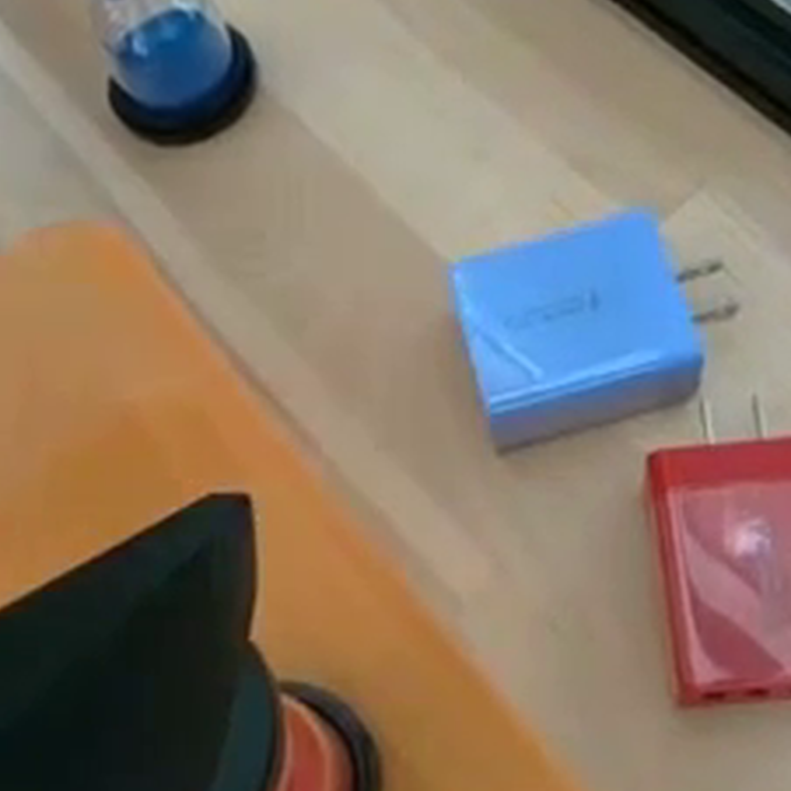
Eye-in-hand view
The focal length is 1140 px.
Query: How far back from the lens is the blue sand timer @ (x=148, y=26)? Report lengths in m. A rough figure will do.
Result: 0.33 m.
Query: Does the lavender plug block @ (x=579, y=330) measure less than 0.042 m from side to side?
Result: No.
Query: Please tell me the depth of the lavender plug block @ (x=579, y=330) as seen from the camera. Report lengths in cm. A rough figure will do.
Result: 28 cm.
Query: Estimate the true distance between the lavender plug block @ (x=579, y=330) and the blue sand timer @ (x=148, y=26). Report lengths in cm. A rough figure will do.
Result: 16 cm.
